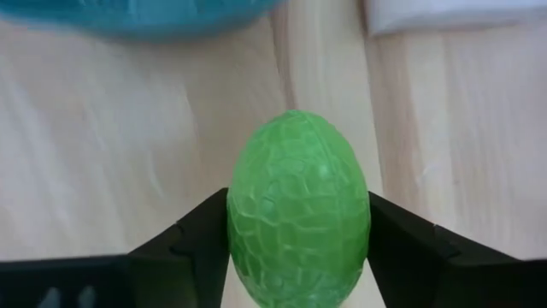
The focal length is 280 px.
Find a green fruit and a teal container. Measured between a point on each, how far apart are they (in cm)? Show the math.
Green fruit: pixel (299, 210), depth ≈ 7.5 cm
Teal container: pixel (139, 18), depth ≈ 11.9 cm
Offset in the image plane ≈ 9.9 cm
Depth offset = 11.9 − 7.5 = 4.4 cm
Distance = √(offset in the image plane² + depth offset²) = √(9.9² + 4.4²) = 10.8 cm
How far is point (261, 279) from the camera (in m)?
0.079
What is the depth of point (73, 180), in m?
0.130
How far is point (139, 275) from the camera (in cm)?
4.0
